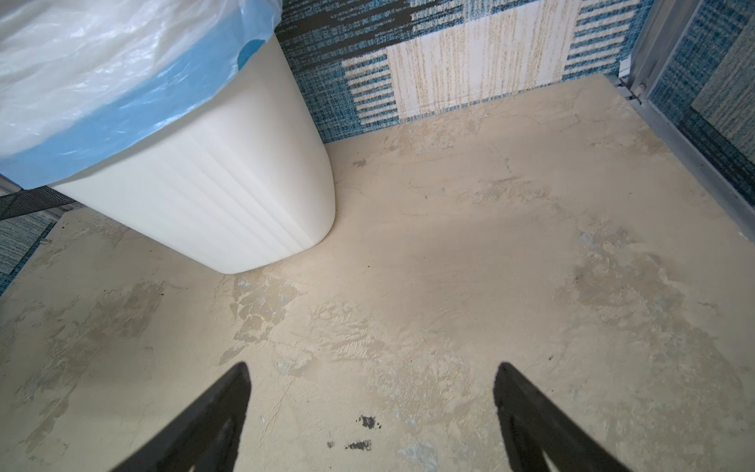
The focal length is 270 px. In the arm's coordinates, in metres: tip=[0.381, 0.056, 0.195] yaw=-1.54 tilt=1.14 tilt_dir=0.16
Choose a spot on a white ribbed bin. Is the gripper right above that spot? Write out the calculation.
White ribbed bin: at (221, 187)
Spot straight below the gripper: (428, 422)
Offset right in the image ≈ -0.144 m
Offset up in the image ≈ 0.158 m
Image right, in the arm's axes = (cos(yaw), sin(yaw)) = (cos(-1.54), sin(-1.54)) = (0.031, -1.000)
Image up, in the arm's axes = (-sin(yaw), cos(yaw)) = (1.000, 0.031)
Move = offset right × image right + offset up × image up = -0.144 × (0.031, -1.000) + 0.158 × (1.000, 0.031) = (0.154, 0.149) m
New position = tip + move = (0.381, 0.056) + (0.154, 0.149) = (0.535, 0.205) m
Distance to move = √(0.154² + 0.149²) = 0.214 m
Lined up (within 0.02 m)? 0.214 ≥ 0.02, so no
